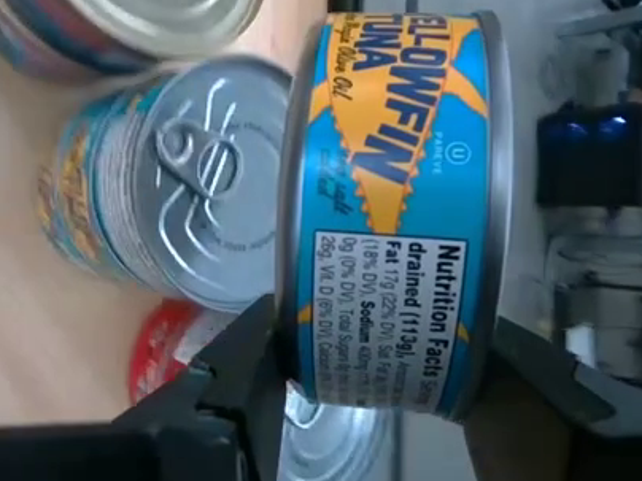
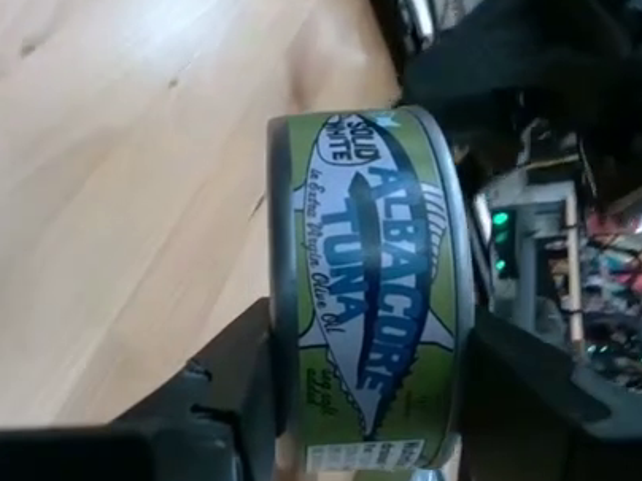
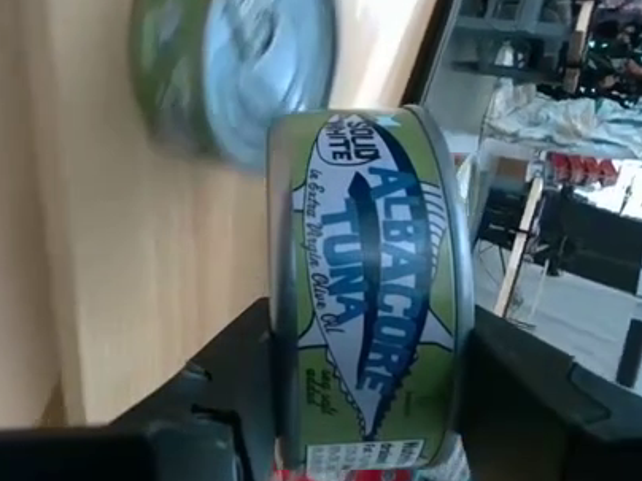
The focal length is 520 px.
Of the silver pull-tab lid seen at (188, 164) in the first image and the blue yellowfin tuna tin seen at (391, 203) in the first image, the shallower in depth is the blue yellowfin tuna tin.
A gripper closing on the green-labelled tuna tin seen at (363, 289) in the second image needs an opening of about 3 cm.
